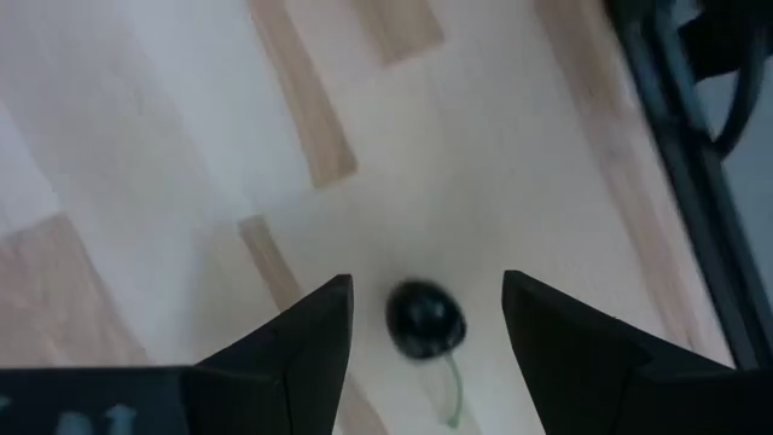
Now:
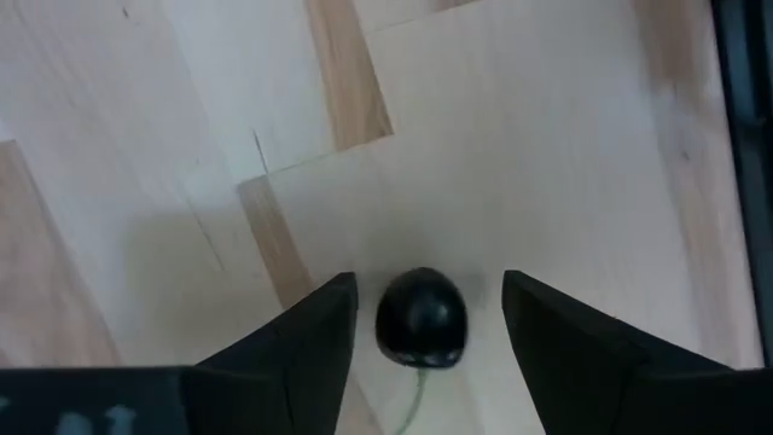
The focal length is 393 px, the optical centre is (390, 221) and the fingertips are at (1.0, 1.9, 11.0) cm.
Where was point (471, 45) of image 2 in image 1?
[418, 91]
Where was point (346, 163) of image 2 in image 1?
[324, 197]
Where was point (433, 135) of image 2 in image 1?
[395, 167]
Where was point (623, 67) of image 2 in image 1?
[548, 91]
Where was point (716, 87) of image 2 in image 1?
[633, 99]
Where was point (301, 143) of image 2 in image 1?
[285, 185]
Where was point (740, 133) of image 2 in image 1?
[661, 131]
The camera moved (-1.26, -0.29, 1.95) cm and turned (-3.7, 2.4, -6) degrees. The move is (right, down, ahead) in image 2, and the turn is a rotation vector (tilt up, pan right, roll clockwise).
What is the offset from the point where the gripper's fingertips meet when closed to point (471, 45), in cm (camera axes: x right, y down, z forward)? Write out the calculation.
In image 1: (418, 91)
Lens distortion: small
Corrected for the turn = (418, 91) rotated by (3.7, -2.4, 6) degrees = (417, 66)
Disparity in x = 417 − 471 = -54 px
Pixels from centre = 417 − 390 = 27 px
Depth = (focal length × move right − pixels from centre × move ahead) / disparity = (393 × (-1.26) − 27 × 1.95) / (-54) = (-495.18 − 52.65) / (-54) = -547.83 / (-54) = 10.1 cm
Right of the camera = (x − centre x) × depth / focal length = (471 − 390) × 10.1 / 393 = 2.1 cm
Down from the camera = (y − centre y) × depth / focal length = (45 − 221) × 10.1 / 393 = -4.5 cm
From the fingertips = (right, down, depth) − fingertips = (2.1, -4.5, 10.1) − (1.0, 1.9, 11.0) = (1.1, -6.4, -0.9) cm
Between the fingers? no
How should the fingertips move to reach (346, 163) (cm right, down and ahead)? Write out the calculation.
In image 1: (324, 197)
Lens distortion: small
Corrected for the turn = (324, 197) rotated by (3.7, -2.4, 6) degrees = (311, 163)
Disparity in x = 311 − 346 = -35 px
Pixels from centre = 311 − 390 = -79 px
Depth = (focal length × move right − pixels from centre × move ahead) / disparity = (393 × (-1.26) − (-79) × 1.95) / (-35) = (-495.18 − (-154.05)) / (-35) = -341.13 / (-35) = 9.7 cm
Right of the camera = (x − centre x) × depth / focal length = (346 − 390) × 9.7 / 393 = -1.1 cm
Down from the camera = (y − centre y) × depth / focal length = (163 − 221) × 9.7 / 393 = -1.4 cm
From the fingertips = (right, down, depth) − fingertips = (-1.1, -1.4, 9.7) − (1.0, 1.9, 11.0) = (-2.1, -3.3, -1.3) cm
Between the fingers? no
